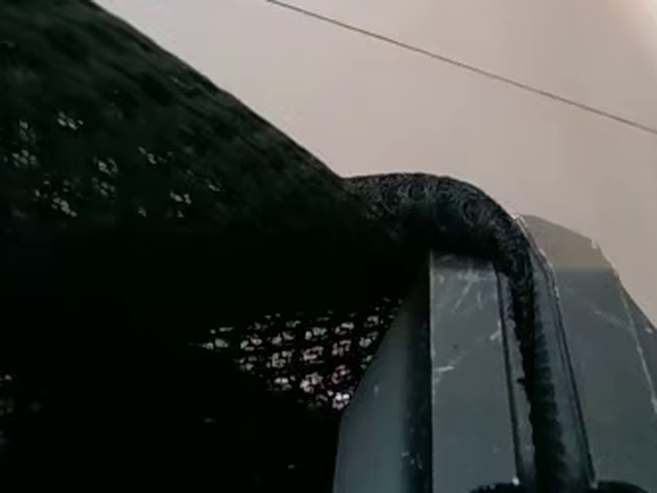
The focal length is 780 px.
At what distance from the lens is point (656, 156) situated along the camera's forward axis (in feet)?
1.758

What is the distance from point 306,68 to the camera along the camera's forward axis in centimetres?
26.6

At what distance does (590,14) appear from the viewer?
1.703 ft

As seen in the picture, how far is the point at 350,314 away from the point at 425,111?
0.777 feet

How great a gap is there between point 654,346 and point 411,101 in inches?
9.94

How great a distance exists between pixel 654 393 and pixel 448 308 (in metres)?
0.019

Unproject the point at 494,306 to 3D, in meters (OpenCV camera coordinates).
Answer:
(0.015, 0.005, 0.070)

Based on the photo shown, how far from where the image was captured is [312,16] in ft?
0.907

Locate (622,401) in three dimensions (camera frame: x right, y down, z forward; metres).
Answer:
(0.024, 0.013, 0.062)

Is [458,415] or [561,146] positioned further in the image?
[561,146]

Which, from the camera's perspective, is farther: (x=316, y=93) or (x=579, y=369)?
(x=316, y=93)

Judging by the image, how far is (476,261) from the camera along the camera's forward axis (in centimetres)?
7.5

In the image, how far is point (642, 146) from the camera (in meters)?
0.519

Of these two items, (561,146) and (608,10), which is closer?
(561,146)

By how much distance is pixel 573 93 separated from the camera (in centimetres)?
44.5

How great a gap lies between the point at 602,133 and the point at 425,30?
18.3 centimetres

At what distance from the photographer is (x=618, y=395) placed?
6.3cm
